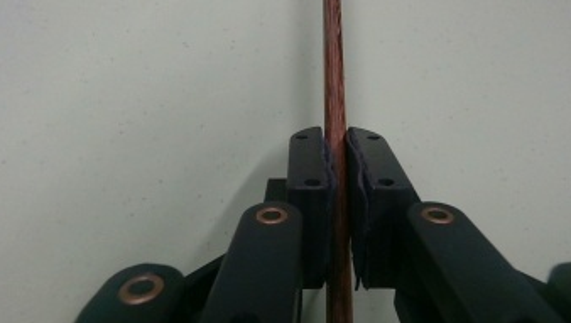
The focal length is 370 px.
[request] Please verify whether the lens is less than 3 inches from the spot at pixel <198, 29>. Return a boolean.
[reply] False
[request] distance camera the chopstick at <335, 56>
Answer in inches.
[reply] 4.9
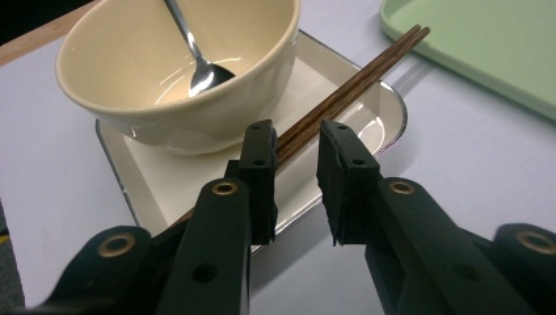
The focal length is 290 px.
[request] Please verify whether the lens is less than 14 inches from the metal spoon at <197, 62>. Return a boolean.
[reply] True
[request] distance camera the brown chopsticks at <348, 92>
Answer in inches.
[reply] 6.2
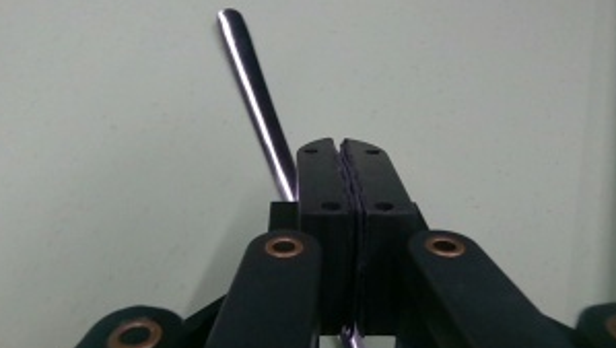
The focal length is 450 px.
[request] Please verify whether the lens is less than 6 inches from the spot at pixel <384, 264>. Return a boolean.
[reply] True
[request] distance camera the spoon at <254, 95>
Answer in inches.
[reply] 6.0
